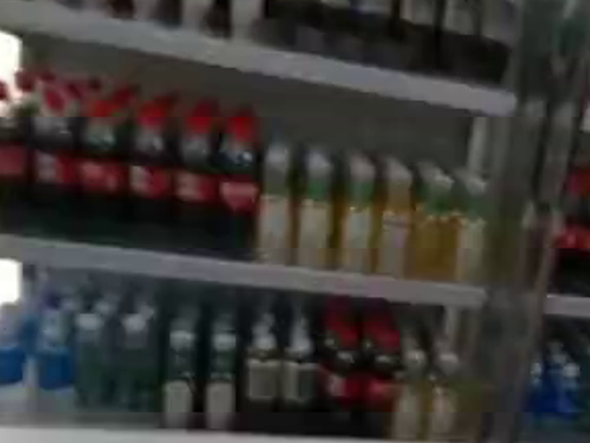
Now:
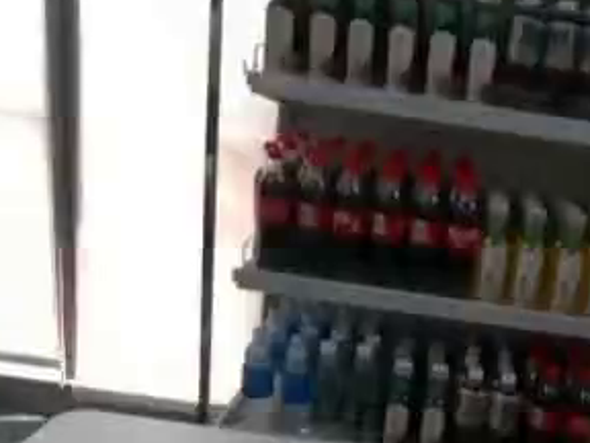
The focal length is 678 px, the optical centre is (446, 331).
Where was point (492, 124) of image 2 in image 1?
[267, 66]
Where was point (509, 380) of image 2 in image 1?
[302, 347]
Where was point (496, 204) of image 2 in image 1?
[275, 155]
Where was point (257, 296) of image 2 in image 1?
[19, 269]
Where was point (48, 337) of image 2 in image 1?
out of view
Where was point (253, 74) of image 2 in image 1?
out of view
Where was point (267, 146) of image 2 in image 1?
out of view
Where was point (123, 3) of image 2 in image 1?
out of view
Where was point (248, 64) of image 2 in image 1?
out of view
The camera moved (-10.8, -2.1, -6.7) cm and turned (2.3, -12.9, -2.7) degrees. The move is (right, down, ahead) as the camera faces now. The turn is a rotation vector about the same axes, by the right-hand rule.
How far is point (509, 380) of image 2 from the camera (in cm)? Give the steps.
In image 1: (302, 347)
Lens distortion: small
Corrected for the turn = (302, 347) rotated by (-2.3, 12.9, 2.7) degrees = (455, 371)
Shift in x = 455 − 509 = -54 px
Pixels from centre = 455 − 446 = 9 px
Depth = (focal length × move right − pixels from centre × move ahead) ÷ shift = (678 × (-10.8) − 9 × (-6.7)) ÷ (-54) = (-7322.4 − (-60.3)) ÷ (-54) = -7262.1 ÷ (-54) = 134.5 cm
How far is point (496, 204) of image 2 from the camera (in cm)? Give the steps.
In image 1: (275, 155)
Lens distortion: small
Corrected for the turn = (275, 155) rotated by (-2.3, 12.9, 2.7) degrees = (439, 184)
Shift in x = 439 − 496 = -57 px
Pixels from centre = 439 − 446 = -7 px
Depth = (focal length × move right − pixels from centre × move ahead) ÷ shift = (678 × (-10.8) − (-7) × (-6.7)) ÷ (-57) = (-7322.4 − 46.9) ÷ (-57) = -7369.3 ÷ (-57) = 129.3 cm
